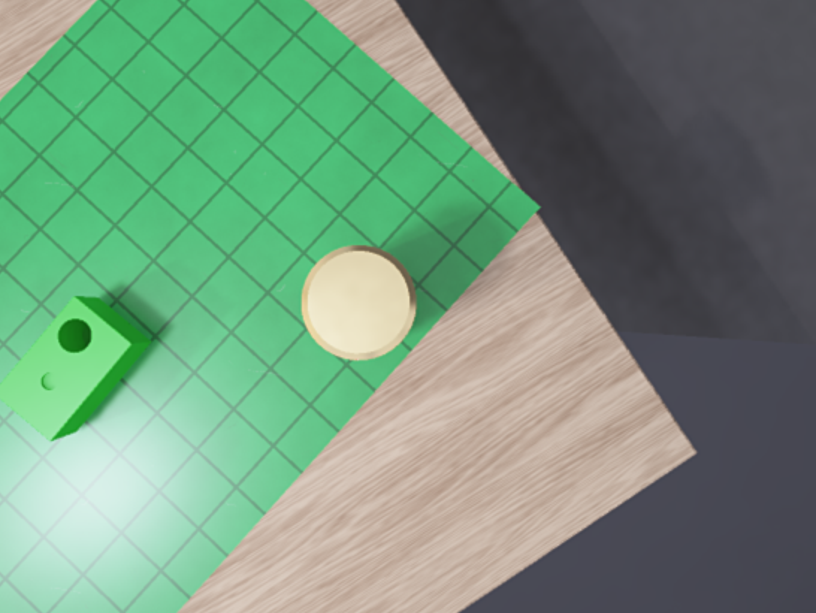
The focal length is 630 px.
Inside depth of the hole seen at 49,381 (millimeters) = 3
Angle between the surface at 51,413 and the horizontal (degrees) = 0
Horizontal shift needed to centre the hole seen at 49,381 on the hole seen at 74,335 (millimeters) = 36
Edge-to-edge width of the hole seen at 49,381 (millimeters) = 12
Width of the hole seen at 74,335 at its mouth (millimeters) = 24
